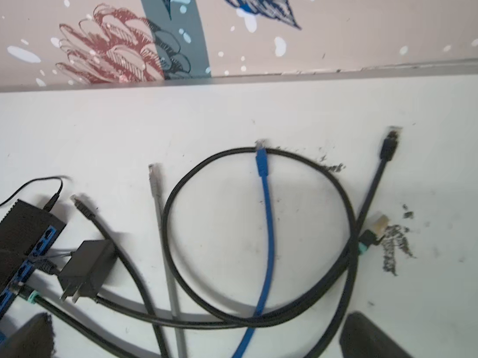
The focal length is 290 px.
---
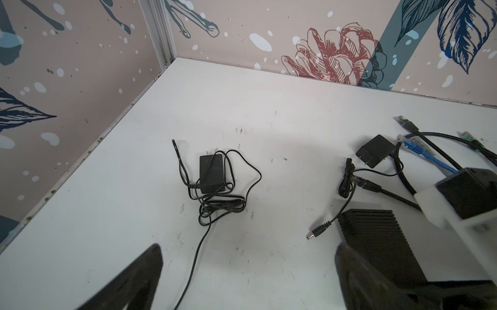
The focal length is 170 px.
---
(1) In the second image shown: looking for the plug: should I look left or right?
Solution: right
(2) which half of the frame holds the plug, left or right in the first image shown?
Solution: left
